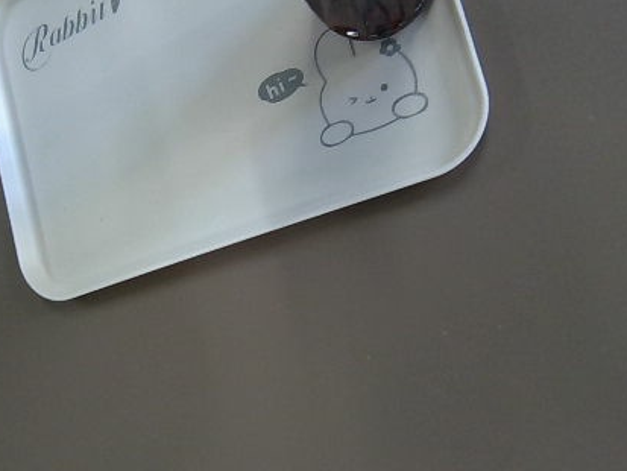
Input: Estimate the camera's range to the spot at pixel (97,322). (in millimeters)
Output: 438 mm
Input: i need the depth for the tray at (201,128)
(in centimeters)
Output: 41.5 cm
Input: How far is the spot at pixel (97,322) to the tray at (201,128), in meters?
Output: 0.141 m
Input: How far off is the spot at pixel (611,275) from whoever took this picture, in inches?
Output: 13.3 in
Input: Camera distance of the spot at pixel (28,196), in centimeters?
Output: 45.8 cm
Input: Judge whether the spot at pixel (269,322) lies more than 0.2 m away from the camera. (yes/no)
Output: yes
